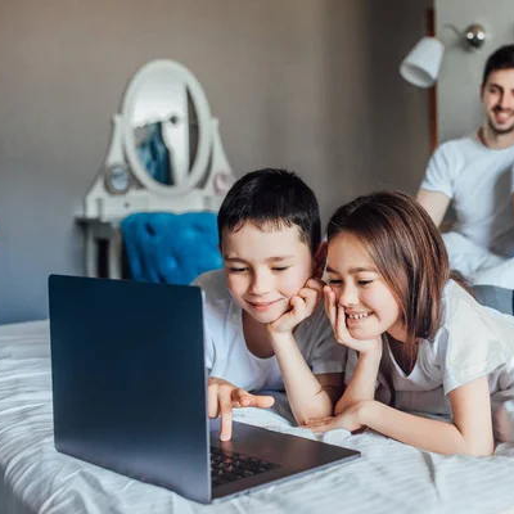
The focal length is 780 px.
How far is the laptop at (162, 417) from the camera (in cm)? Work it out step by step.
Edge pixels: (52, 425), (359, 452)
Real span ≈ 35.8 cm
Apparent span = √((359 − 52)² + (452 − 425)²) = 308 px
Depth = focal length × real span / apparent span = 780 × 35.8 / 308 = 90.7 cm
